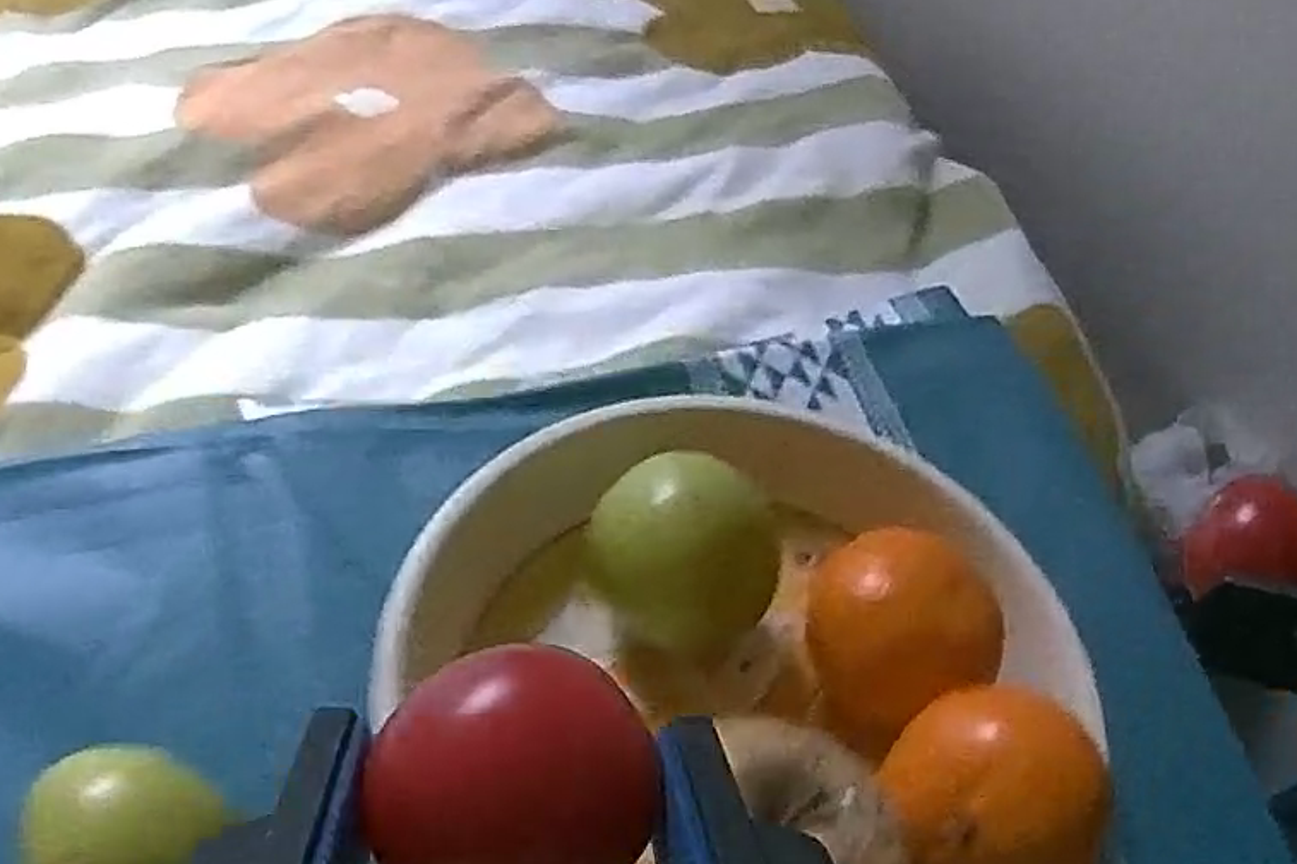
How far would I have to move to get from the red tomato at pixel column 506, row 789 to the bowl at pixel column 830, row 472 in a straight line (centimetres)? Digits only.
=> 23.8
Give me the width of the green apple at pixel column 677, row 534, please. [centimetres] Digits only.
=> 5.2
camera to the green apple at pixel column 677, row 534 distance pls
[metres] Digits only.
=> 0.264
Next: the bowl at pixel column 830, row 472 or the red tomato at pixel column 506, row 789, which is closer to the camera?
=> red tomato
